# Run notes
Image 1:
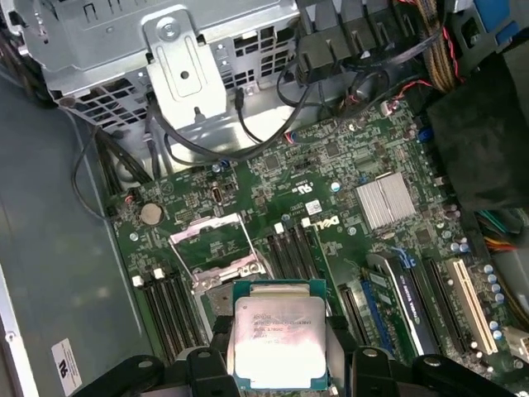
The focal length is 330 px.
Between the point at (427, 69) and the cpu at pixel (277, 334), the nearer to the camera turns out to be the cpu at pixel (277, 334).
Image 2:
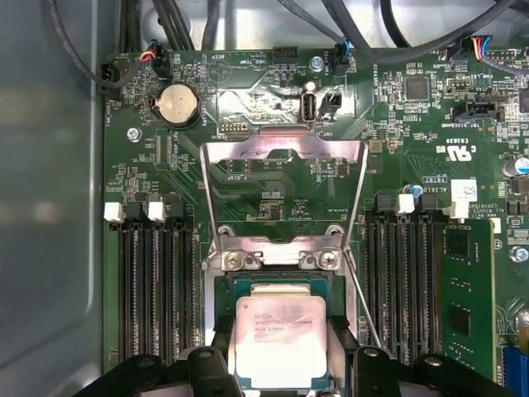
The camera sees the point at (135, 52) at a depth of 17 centimetres.
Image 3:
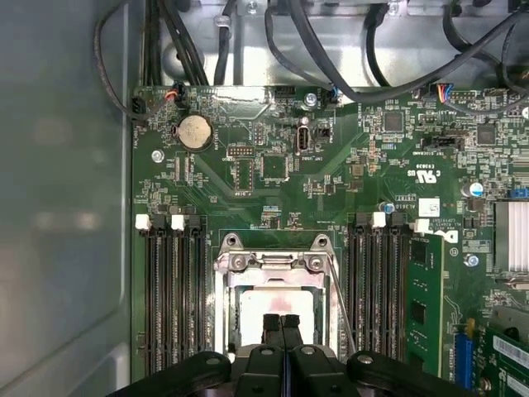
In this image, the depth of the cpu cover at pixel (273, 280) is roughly 20 centimetres.
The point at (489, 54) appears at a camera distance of 19 centimetres.
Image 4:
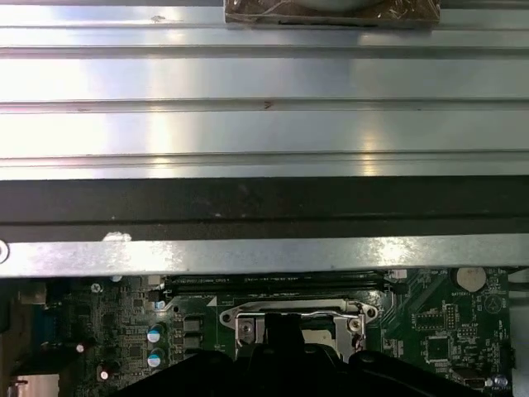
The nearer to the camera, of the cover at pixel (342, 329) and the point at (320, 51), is the cover at pixel (342, 329).
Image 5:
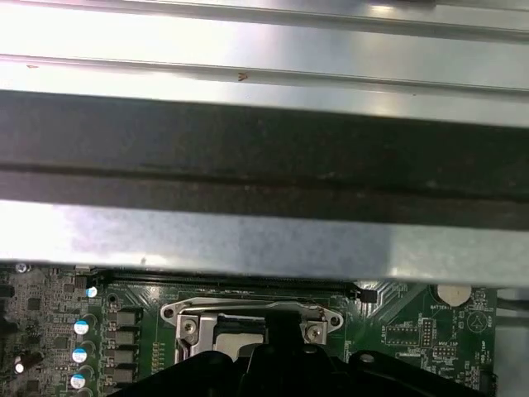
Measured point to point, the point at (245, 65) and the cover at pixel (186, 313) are 16 centimetres apart.
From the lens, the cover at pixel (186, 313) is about 18 centimetres away.
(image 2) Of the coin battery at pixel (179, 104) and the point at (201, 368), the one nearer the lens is the point at (201, 368).
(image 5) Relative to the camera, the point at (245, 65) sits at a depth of 21 centimetres.
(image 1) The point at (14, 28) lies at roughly 18 centimetres from the camera.
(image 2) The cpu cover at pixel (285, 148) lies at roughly 17 centimetres from the camera.
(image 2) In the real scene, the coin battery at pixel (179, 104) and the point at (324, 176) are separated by 8 centimetres, point to point.
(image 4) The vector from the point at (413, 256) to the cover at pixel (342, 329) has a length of 16 centimetres.
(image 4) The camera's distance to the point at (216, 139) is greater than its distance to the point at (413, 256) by 18 centimetres.
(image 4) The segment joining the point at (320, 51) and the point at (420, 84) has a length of 8 centimetres.
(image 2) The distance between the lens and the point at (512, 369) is 16 centimetres.
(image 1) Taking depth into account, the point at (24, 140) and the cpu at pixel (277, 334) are 22 centimetres apart.
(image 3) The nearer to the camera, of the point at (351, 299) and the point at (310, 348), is the point at (310, 348).
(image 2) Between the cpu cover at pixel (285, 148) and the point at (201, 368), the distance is 11 centimetres.
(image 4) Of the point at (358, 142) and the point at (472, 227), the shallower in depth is the point at (472, 227).
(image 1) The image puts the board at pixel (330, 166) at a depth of 31 centimetres.
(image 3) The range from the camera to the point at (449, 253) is 20 centimetres.
